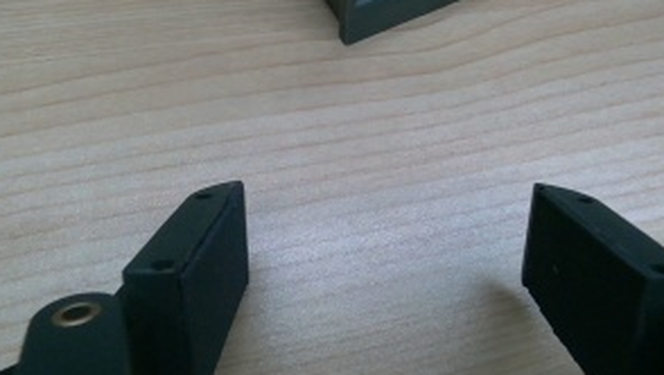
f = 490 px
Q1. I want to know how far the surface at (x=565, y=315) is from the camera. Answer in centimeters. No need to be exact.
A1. The camera is 8 cm from the surface at (x=565, y=315).

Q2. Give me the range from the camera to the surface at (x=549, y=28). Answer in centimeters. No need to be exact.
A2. 15 cm, roughly.

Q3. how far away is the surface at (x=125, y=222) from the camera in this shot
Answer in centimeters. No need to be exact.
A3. Roughly 12 cm.

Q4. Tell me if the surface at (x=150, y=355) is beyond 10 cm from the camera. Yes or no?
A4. No

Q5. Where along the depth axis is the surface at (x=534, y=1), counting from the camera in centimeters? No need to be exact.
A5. 16 cm, roughly.

